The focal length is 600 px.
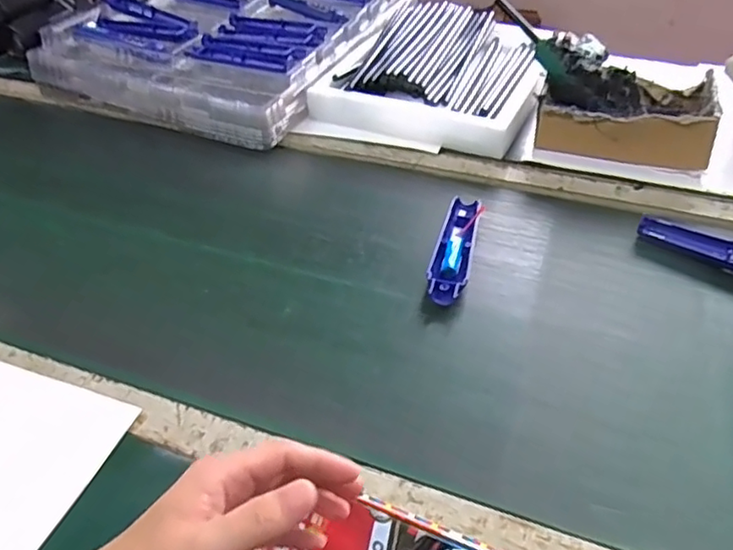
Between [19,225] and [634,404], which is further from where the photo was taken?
[19,225]

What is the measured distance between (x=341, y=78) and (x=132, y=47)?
0.309m

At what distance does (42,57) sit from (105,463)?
28.58 inches

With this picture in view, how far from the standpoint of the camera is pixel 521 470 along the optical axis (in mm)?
458

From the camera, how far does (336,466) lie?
0.346 meters

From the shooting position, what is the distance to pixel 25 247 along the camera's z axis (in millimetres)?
664

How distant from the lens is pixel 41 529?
1.385 ft

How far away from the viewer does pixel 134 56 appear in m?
0.857

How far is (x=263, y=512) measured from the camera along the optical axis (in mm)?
298

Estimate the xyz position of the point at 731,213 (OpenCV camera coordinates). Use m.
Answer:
(0.413, -0.071, 0.672)

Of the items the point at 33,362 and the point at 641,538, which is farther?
the point at 33,362

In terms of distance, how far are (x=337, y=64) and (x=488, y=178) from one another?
0.323 metres

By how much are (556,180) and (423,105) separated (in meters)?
0.216

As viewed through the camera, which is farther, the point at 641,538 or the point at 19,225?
the point at 19,225

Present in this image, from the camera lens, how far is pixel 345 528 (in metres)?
0.402

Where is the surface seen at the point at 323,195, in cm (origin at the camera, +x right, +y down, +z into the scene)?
(-5.3, -10.0, 73.9)

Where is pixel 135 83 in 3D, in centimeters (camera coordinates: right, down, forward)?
(-33.8, -28.2, 86.0)

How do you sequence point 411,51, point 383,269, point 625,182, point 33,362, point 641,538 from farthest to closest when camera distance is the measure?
point 411,51 → point 625,182 → point 383,269 → point 33,362 → point 641,538

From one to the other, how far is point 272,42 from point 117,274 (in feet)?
1.416

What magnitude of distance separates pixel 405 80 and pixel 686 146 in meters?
0.375

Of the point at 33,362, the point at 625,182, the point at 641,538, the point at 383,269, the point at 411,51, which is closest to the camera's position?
the point at 641,538

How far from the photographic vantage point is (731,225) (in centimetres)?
66.3

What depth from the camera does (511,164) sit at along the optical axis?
0.758 metres
